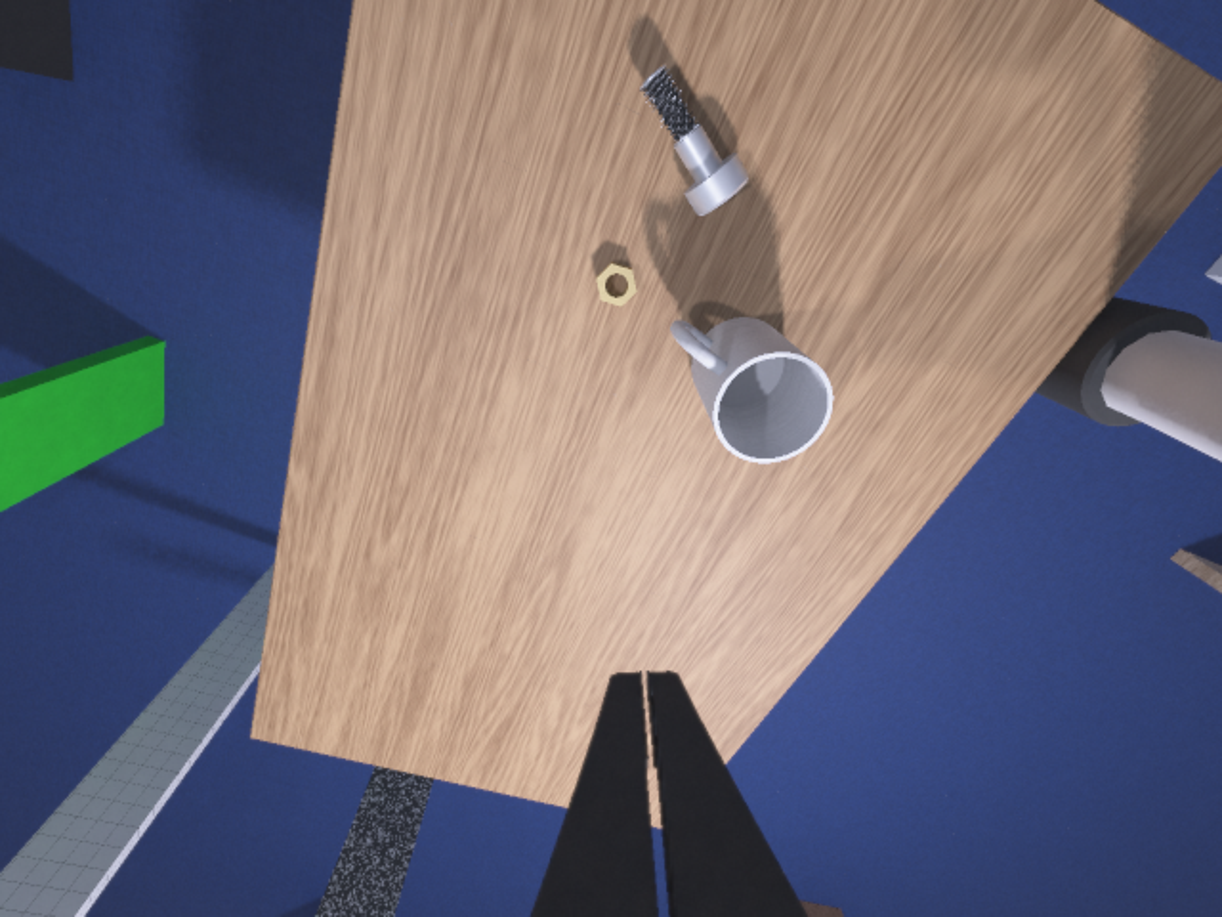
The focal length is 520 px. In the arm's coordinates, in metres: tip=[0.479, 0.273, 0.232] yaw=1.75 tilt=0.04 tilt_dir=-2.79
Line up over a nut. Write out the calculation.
Nut: pixel (611, 297)
Spot straight below the gripper: (617, 342)
Gap right in the image ≈ -0.004 m
Gap up in the image ≈ 0.035 m
Image right, in the arm's axes = (cos(yaw), sin(yaw)) = (cos(1.75), sin(1.75)) = (-0.178, 0.984)
Image up, in the arm's axes = (-sin(yaw), cos(yaw)) = (-0.984, -0.178)
Move = gap right × image right + gap up × image up = -0.004 × (-0.178, 0.984) + 0.035 × (-0.984, -0.178) = (-0.034, -0.010) m
New position = tip + move = (0.479, 0.273) + (-0.034, -0.010) = (0.445, 0.263) m
Distance to move = √((-0.034)² + (-0.010)²) = 0.035 m
Already lined up (within 0.02 m)? 0.035 ≥ 0.02, so no
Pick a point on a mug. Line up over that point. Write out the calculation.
Mug: pixel (762, 394)
Spot straight below the gripper: (617, 342)
Gap right in the image ≈ 0.114 m
Gap up in the image ≈ -0.044 m
Image right, in the arm's axes = (cos(yaw), sin(yaw)) = (cos(1.75), sin(1.75)) = (-0.178, 0.984)
Image up, in the arm's axes = (-sin(yaw), cos(yaw)) = (-0.984, -0.178)
Move = gap right × image right + gap up × image up = 0.114 × (-0.178, 0.984) + (-0.044) × (-0.984, -0.178) = (0.023, 0.120) m
New position = tip + move = (0.479, 0.273) + (0.023, 0.120) = (0.502, 0.393) m
Distance to move = √(0.023² + 0.120²) = 0.122 m
Already lined up (within 0.02 m)? 0.122 ≥ 0.02, so no
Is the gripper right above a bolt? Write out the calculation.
Bolt: pixel (695, 148)
Spot straight below the gripper: (617, 342)
Gap right in the image ≈ 0.049 m
Gap up in the image ≈ 0.123 m
Image right, in the arm's axes = (cos(yaw), sin(yaw)) = (cos(1.75), sin(1.75)) = (-0.178, 0.984)
Image up, in the arm's axes = (-sin(yaw), cos(yaw)) = (-0.984, -0.178)
Move = gap right × image right + gap up × image up = 0.049 × (-0.178, 0.984) + 0.123 × (-0.984, -0.178) = (-0.130, 0.026) m
New position = tip + move = (0.479, 0.273) + (-0.130, 0.026) = (0.349, 0.299) m
Distance to move = √((-0.130)² + 0.026²) = 0.133 m
Lined up (within 0.02 m)? 0.133 ≥ 0.02, so no
